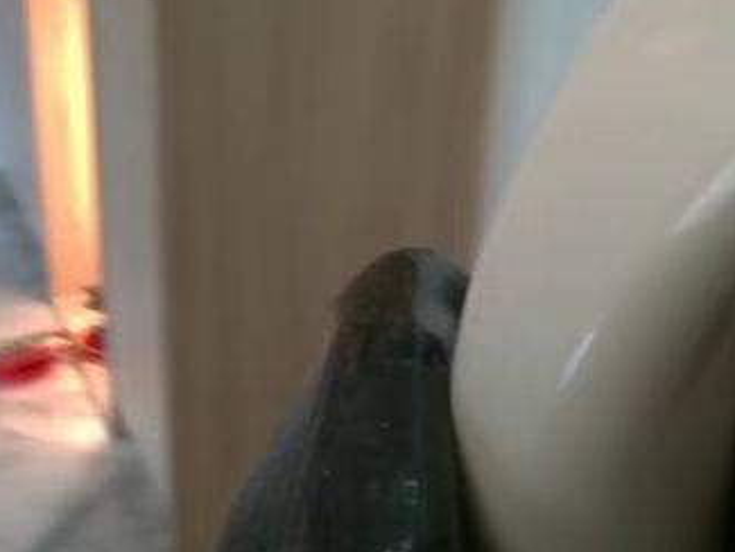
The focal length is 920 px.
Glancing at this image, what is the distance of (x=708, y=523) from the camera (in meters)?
0.06

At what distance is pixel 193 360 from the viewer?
1.14 meters

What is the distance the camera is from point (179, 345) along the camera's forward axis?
44.04 inches

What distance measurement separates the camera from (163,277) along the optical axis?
3.546 feet

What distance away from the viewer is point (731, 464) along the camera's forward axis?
0.06 meters

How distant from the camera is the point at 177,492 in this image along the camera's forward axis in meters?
1.20

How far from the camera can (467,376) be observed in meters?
0.06

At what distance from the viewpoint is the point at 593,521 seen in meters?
0.06

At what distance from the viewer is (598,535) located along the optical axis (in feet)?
0.19
